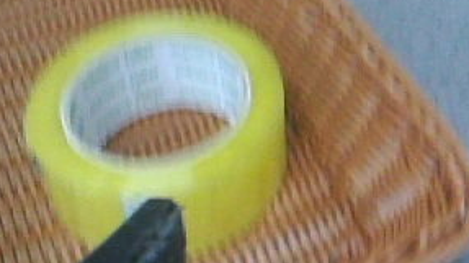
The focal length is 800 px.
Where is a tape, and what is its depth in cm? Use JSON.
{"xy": [149, 64], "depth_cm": 37.4}
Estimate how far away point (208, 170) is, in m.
0.320
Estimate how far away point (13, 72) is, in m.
0.420
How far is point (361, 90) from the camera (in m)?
0.359
